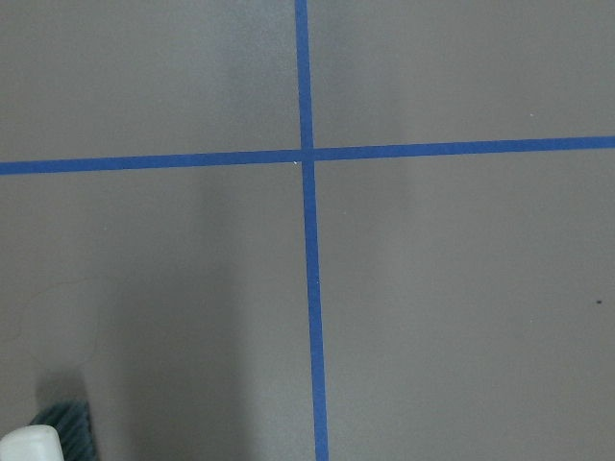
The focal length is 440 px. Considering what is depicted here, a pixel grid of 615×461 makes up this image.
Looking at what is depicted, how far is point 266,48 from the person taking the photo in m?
0.359

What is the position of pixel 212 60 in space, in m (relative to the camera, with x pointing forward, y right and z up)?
(0.357, -0.077, 0.135)

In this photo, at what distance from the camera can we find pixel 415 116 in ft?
1.179

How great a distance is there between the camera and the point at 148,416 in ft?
1.120

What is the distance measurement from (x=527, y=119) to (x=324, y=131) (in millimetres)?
166

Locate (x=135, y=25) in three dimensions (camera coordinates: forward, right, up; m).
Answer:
(0.357, -0.139, 0.164)

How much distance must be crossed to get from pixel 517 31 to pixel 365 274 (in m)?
0.237

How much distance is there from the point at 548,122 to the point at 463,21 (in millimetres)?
108

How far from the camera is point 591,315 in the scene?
0.356m

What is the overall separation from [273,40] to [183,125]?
0.328ft

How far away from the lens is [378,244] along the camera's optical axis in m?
0.354

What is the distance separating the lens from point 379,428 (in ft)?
1.135

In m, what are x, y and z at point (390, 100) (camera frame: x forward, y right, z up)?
(0.360, 0.066, 0.104)

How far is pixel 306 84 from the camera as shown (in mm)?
358

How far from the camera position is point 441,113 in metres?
0.360

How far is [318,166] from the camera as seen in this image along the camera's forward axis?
35.5 centimetres

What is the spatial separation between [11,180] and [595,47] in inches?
19.11

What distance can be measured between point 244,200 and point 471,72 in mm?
212
